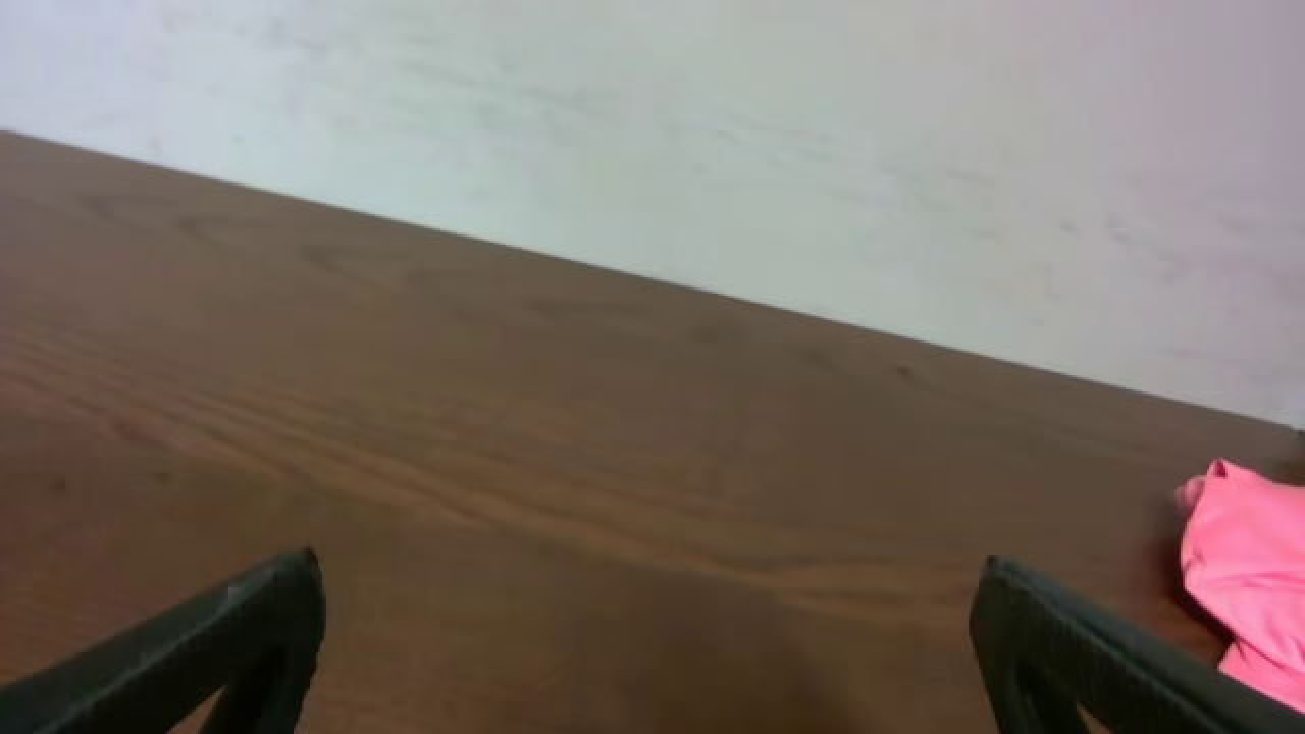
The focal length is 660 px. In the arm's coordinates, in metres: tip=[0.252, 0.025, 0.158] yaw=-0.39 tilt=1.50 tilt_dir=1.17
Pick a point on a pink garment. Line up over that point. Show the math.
Pink garment: pixel (1244, 567)
Going straight down, the gripper lands: below the picture
Offset right in the picture ≈ 0.346 m
Offset up in the picture ≈ 0.194 m
Picture right, in the arm's axes = (cos(yaw), sin(yaw)) = (cos(-0.39), sin(-0.39)) = (0.925, -0.380)
Picture up, in the arm's axes = (-sin(yaw), cos(yaw)) = (0.380, 0.925)
Move = offset right × picture right + offset up × picture up = 0.346 × (0.925, -0.380) + 0.194 × (0.380, 0.925) = (0.394, 0.048) m
Goal = tip + move = (0.252, 0.025) + (0.394, 0.048) = (0.646, 0.073) m
Length of the move = √(0.394² + 0.048²) = 0.397 m
Lined up before moving (within 0.02 m)? 0.397 ≥ 0.02, so no
